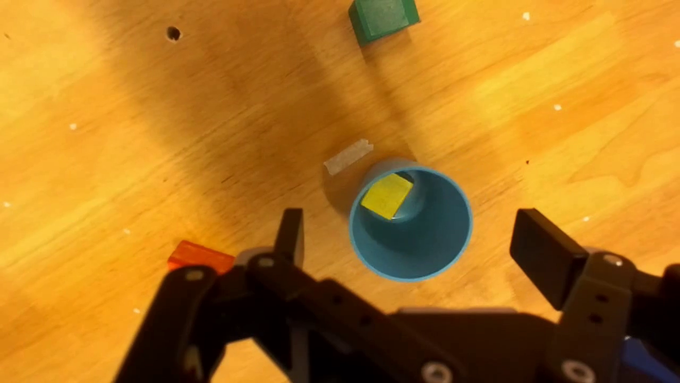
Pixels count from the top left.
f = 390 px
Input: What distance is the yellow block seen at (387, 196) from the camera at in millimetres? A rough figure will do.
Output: 313 millimetres
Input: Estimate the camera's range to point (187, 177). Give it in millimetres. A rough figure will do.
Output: 335 millimetres
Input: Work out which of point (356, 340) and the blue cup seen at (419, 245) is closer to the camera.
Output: point (356, 340)
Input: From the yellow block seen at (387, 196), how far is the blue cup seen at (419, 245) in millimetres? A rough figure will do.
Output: 46 millimetres
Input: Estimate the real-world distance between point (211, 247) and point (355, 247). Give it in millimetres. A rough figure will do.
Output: 153 millimetres
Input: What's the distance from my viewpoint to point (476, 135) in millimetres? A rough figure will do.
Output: 344 millimetres
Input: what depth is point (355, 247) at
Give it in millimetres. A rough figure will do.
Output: 269 millimetres
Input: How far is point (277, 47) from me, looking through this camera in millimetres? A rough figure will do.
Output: 314 millimetres
